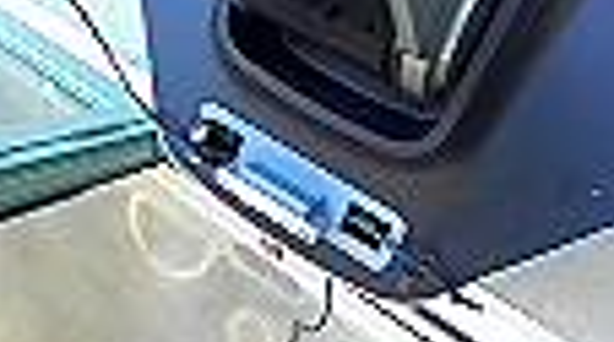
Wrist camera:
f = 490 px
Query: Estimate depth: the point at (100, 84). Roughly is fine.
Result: ~107 centimeters
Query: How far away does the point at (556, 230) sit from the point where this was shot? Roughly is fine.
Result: ~34 centimeters
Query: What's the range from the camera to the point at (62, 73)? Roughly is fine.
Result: ~108 centimeters
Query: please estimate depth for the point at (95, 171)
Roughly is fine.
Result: ~100 centimeters
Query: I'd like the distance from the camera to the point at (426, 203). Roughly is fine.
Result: ~39 centimeters
